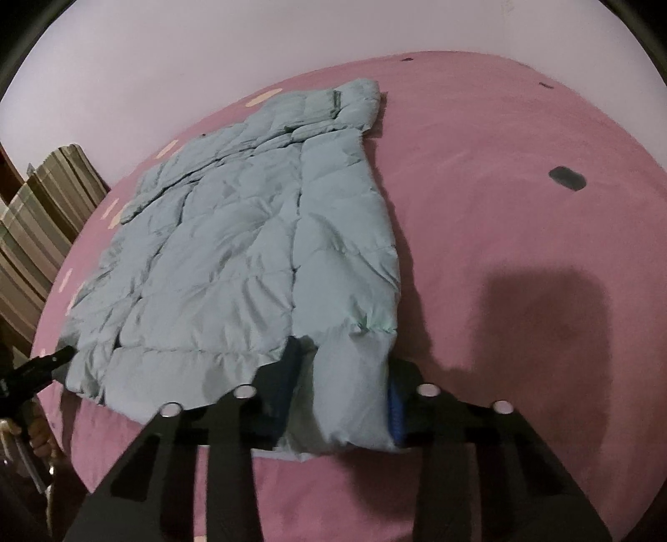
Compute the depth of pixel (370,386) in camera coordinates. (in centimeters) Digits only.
8.8
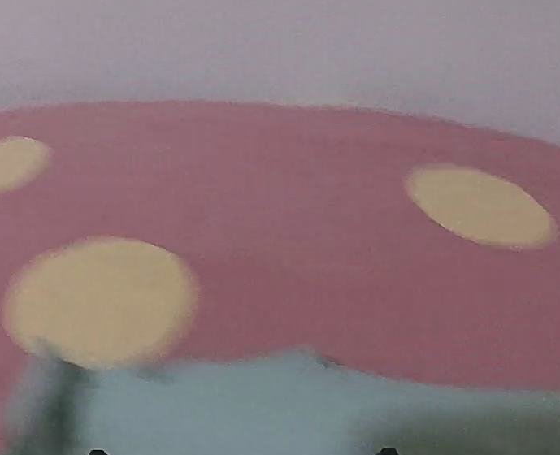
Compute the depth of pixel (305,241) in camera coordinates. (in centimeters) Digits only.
30.7
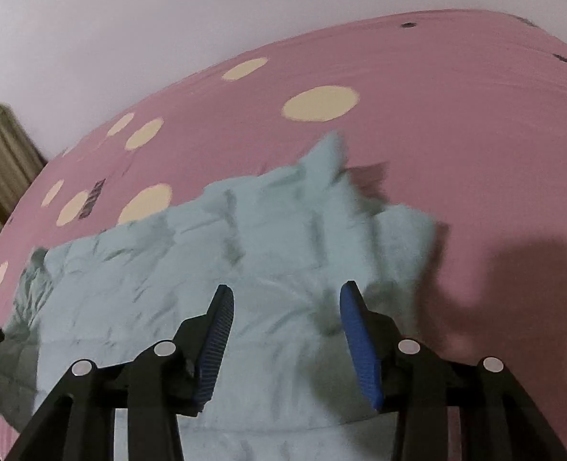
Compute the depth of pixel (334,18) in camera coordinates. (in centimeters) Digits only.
59.7
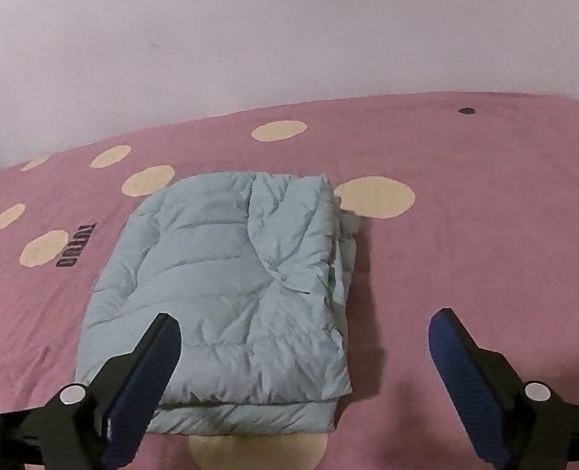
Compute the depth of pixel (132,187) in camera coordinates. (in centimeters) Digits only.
63.1
